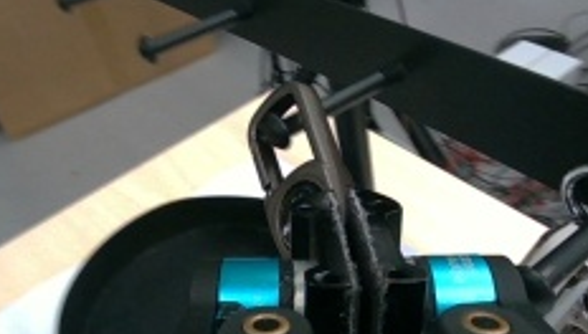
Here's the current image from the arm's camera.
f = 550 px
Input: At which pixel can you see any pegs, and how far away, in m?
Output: (356, 92), 0.138 m
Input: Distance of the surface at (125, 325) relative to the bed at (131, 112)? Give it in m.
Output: No bed visible.
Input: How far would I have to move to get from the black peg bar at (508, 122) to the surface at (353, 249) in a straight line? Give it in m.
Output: Around 0.054 m.
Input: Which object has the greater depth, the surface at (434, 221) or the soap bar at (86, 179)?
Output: Not in frame.
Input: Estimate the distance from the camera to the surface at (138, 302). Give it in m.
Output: Around 0.329 m.
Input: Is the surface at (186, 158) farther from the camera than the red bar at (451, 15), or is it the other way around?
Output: Can't see any red bar.
